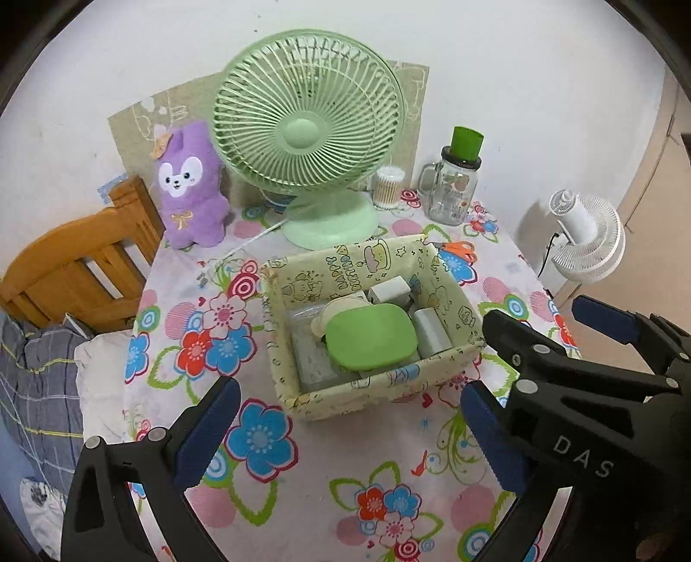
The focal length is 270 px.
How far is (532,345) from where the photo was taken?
90 millimetres

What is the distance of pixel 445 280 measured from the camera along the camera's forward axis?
0.275 m

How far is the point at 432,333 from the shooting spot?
0.917 ft

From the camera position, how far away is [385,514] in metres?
0.211

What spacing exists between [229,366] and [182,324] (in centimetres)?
11.0

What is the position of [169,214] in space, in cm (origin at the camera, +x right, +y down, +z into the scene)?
(-30.7, -15.0, 36.1)

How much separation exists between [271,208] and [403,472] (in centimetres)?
49.5

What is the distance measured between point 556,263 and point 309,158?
759mm

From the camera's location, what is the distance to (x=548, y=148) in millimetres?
484

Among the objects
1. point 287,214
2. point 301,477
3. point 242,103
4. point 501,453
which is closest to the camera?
point 501,453

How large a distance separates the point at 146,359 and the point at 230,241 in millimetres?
252

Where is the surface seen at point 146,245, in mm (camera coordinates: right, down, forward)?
(-442, -124, 447)

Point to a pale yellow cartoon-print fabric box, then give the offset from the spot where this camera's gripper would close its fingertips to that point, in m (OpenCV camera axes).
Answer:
[380, 385], offset (0.025, 0.031, 0.071)

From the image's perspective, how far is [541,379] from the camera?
0.239ft

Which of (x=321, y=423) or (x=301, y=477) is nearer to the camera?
(x=301, y=477)

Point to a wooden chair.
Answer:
(77, 264)

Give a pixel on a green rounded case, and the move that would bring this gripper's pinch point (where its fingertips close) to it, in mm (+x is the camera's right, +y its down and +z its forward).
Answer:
[371, 335], offset (23, -1, 136)

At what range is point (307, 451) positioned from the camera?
0.251 m

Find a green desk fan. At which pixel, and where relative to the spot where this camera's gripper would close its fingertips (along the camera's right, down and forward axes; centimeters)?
(311, 130), offset (-3.7, -20.4, 8.9)

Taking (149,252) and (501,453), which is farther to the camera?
(149,252)

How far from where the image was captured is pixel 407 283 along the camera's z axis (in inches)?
13.88
